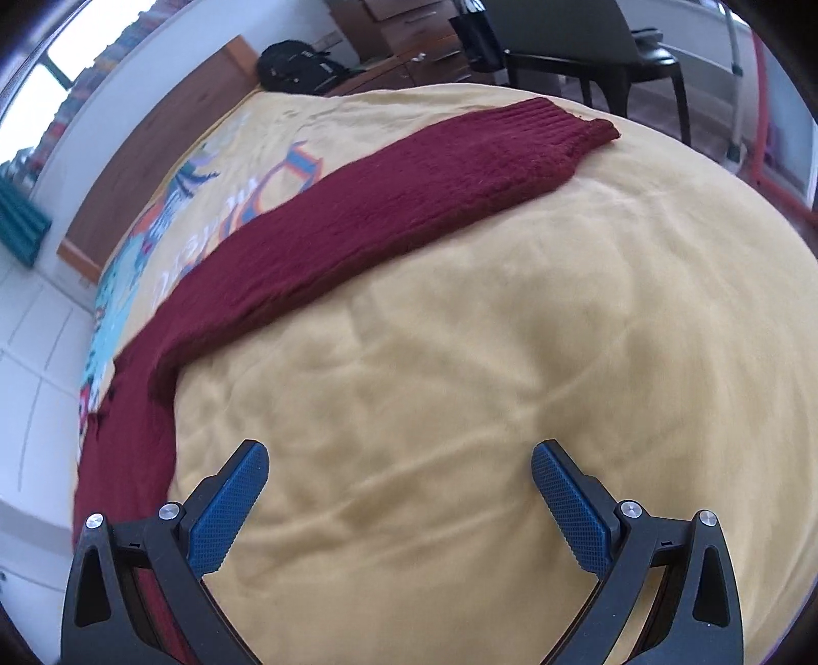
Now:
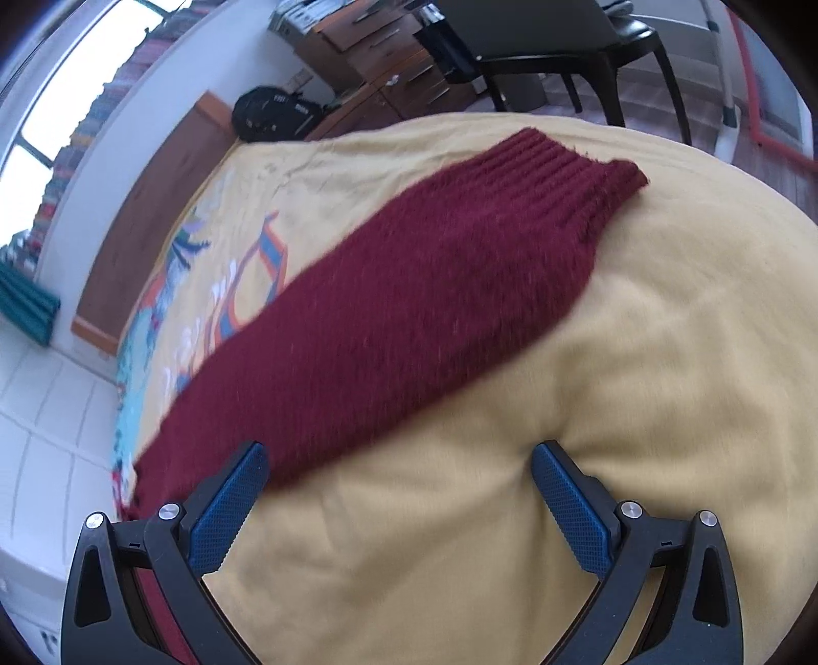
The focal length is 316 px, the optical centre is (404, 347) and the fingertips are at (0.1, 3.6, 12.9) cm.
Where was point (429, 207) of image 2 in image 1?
[459, 131]
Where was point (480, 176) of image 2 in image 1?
[500, 118]
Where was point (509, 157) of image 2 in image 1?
[523, 111]
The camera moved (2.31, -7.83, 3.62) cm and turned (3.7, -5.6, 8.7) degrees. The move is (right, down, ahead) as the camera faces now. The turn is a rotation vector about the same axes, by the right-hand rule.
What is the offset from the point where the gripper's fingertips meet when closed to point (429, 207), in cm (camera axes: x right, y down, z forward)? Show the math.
Same point in image 1: (459, 131)
Lens distortion: too large to triangulate
Estimated depth ≈ 16.6 cm
Right of the camera ≈ 1.4 cm
Down from the camera ≈ -7.9 cm
Offset = (right, down, depth) - fingertips = (1.4, -7.9, 16.6) - (0.1, 3.6, 12.9) = (1.3, -11.5, 3.7) cm
Between the fingers? no
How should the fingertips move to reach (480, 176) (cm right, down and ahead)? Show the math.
Same point in image 1: (500, 118)
Lens distortion: too large to triangulate
Estimated depth ≈ 15.5 cm
Right of the camera ≈ 4.3 cm
Down from the camera ≈ -9.7 cm
Offset = (right, down, depth) - fingertips = (4.3, -9.7, 15.5) - (0.1, 3.6, 12.9) = (4.2, -13.3, 2.6) cm
Between the fingers? no
